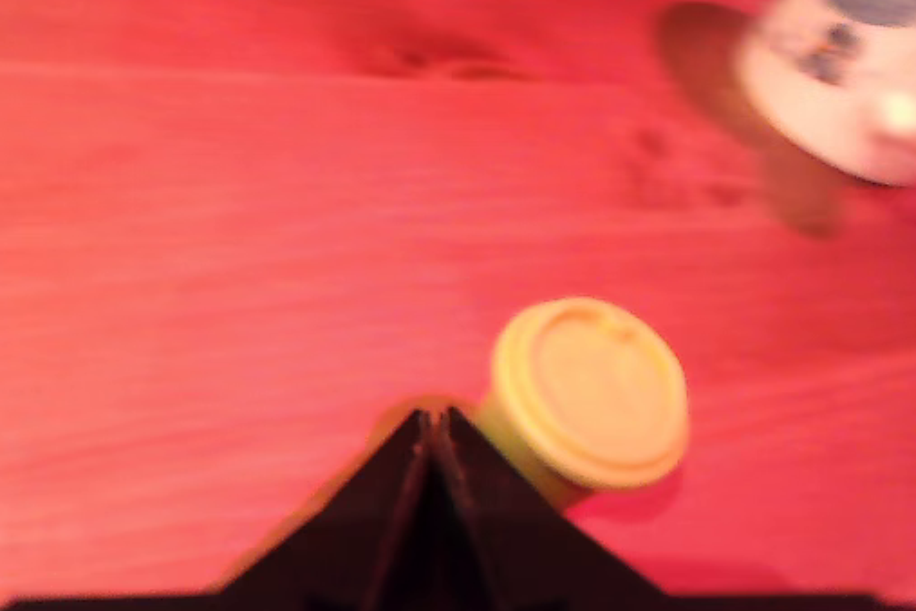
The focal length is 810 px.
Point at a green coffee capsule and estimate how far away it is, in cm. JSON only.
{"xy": [591, 393], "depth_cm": 11.6}
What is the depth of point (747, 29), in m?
0.291
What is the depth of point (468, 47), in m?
0.225
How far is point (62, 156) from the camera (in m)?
0.154
